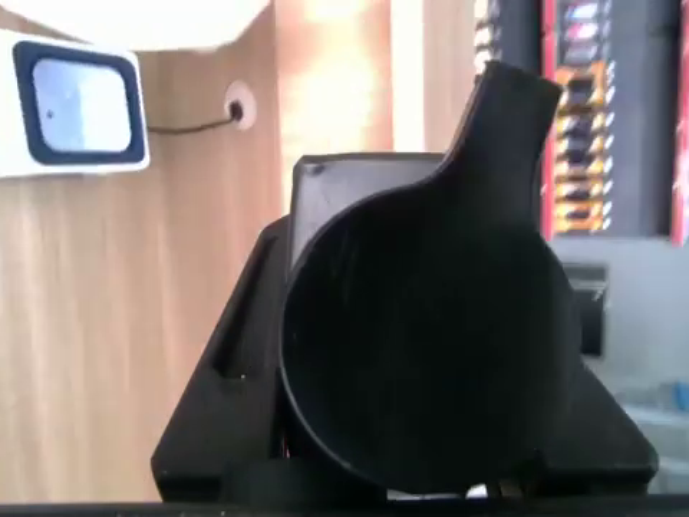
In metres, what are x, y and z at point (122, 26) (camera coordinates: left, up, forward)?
(0.193, 0.202, 0.395)

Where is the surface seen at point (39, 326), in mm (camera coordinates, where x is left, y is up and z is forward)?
(255, -57, 379)

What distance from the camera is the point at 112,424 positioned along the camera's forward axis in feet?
1.460

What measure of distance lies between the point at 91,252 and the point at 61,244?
1.13 inches

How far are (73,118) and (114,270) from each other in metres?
0.150

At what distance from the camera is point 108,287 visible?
17.07 inches

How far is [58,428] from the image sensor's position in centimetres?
39.7

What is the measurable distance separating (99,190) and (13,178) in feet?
0.246

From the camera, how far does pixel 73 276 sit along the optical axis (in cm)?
40.3

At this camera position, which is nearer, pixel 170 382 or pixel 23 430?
pixel 23 430

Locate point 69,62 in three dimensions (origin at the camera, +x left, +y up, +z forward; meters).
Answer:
(0.205, 0.147, 0.338)

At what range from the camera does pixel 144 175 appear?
1.513ft

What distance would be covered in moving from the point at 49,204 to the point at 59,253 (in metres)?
0.042

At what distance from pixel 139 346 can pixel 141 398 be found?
0.055 meters

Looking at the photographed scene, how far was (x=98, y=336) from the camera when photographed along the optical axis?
1.399 ft

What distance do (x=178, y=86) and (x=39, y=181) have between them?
186mm

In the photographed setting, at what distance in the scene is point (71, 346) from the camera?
0.404m

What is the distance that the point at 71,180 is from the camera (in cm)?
39.7

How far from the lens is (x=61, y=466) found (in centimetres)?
40.1
